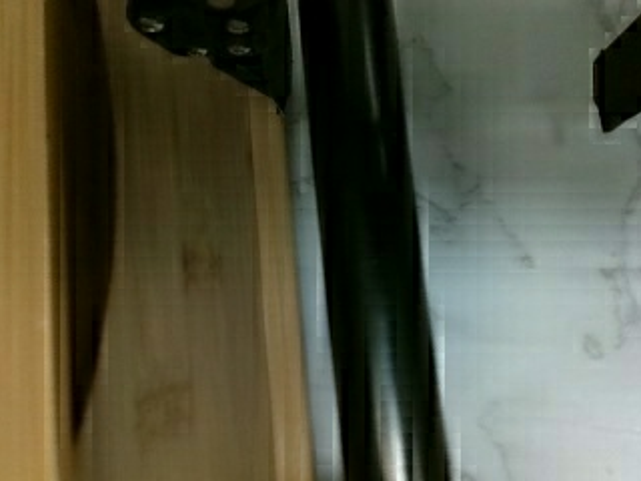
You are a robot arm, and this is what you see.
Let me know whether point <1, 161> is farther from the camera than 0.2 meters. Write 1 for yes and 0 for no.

0

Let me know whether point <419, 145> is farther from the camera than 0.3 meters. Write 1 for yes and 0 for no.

0

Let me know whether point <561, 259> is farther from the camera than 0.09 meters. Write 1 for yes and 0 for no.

1

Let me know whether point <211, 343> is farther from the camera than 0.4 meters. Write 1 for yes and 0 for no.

0

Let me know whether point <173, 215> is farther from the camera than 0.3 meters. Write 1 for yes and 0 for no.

0

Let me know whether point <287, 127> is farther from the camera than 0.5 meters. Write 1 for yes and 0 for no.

0

